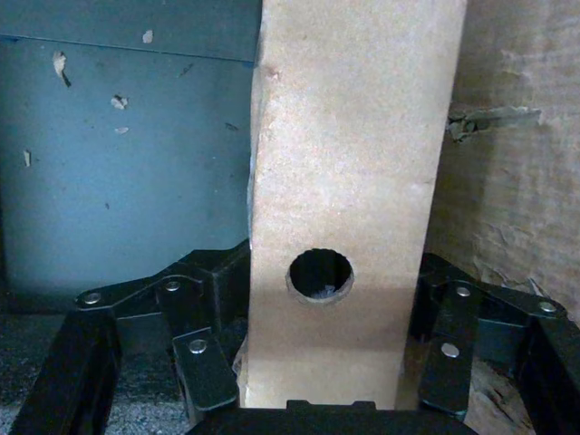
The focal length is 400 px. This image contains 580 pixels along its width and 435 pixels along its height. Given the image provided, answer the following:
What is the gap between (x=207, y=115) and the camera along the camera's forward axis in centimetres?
24.8

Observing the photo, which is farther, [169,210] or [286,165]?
[169,210]

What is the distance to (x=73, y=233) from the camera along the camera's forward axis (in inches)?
10.25

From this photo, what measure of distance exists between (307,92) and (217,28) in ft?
0.493

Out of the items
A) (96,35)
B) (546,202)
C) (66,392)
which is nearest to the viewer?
(66,392)

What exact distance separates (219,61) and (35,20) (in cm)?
10.1

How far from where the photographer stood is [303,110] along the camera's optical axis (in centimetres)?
11.0

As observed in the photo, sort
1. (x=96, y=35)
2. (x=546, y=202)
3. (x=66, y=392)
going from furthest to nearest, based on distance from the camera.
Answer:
(x=96, y=35) > (x=546, y=202) > (x=66, y=392)

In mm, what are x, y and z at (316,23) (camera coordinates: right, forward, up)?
(7, 105, 51)

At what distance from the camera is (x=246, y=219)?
27.3 centimetres

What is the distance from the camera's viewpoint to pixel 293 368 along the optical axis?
12.6 cm

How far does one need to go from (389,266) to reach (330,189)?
30 millimetres

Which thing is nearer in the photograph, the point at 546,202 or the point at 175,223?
the point at 546,202

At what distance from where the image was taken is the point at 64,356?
8.4cm

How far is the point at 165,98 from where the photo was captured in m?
0.242

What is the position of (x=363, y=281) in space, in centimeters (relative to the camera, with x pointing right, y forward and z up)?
(2.2, 12.0, -1.9)

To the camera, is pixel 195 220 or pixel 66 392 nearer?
pixel 66 392

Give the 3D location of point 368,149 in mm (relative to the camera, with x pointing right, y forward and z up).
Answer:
(22, 112, 19)

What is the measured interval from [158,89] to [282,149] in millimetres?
161

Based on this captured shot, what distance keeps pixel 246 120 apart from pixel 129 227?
10.6 cm

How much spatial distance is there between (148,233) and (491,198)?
212mm

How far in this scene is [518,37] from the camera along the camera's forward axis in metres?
0.121

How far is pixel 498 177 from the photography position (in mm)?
129
